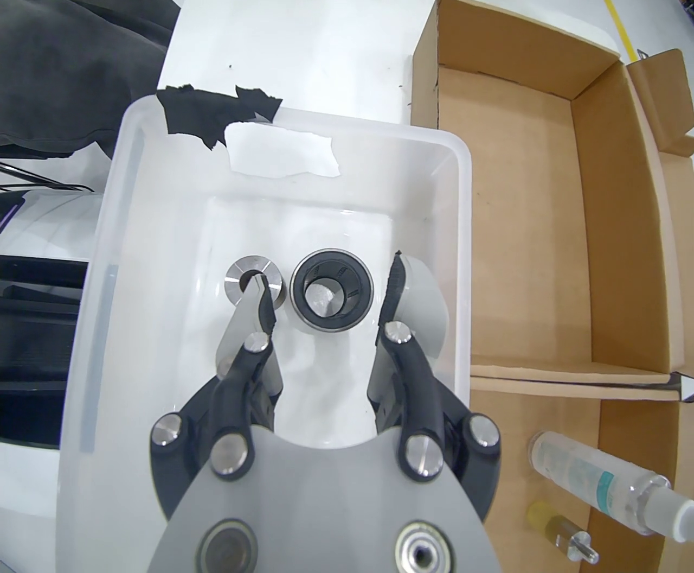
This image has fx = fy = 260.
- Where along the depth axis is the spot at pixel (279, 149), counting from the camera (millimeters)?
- Approximately 167 mm.
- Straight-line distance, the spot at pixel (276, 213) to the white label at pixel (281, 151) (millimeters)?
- ~72 mm
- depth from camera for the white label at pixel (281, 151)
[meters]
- Estimated at 0.169 m.
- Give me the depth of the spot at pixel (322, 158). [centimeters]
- 17.4 cm, roughly.
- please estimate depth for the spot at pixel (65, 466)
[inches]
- It's 4.1 in away.
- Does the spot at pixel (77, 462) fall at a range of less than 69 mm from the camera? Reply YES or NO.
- NO
